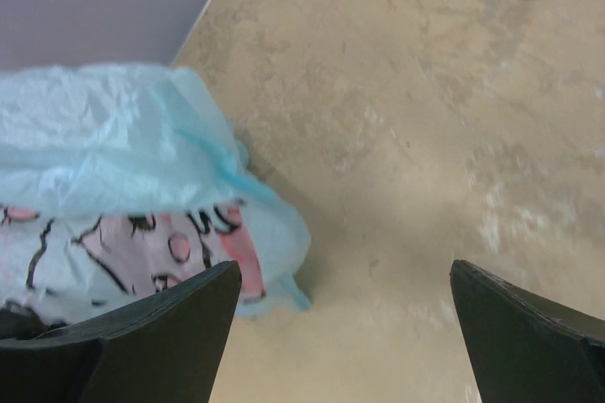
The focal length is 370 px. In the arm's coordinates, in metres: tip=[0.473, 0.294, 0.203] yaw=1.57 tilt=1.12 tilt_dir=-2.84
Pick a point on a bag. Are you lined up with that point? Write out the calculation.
Bag: at (127, 201)
Going straight down, the gripper lands at: (458, 279)
Offset right in the picture ≈ -0.110 m
Offset up in the picture ≈ 0.036 m
Picture right, in the arm's axes = (cos(yaw), sin(yaw)) = (cos(1.57), sin(1.57)) = (0.001, 1.000)
Picture up, in the arm's axes = (-sin(yaw), cos(yaw)) = (-1.000, 0.001)
Move = offset right · picture right + offset up · picture up = -0.110 · (0.001, 1.000) + 0.036 · (-1.000, 0.001) = (-0.036, -0.110) m
Target = tip + move = (0.473, 0.294) + (-0.036, -0.110) = (0.437, 0.184) m
Distance to move = √((-0.036)² + (-0.110)²) = 0.116 m
Lined up (within 0.02 m)? 0.116 ≥ 0.02, so no
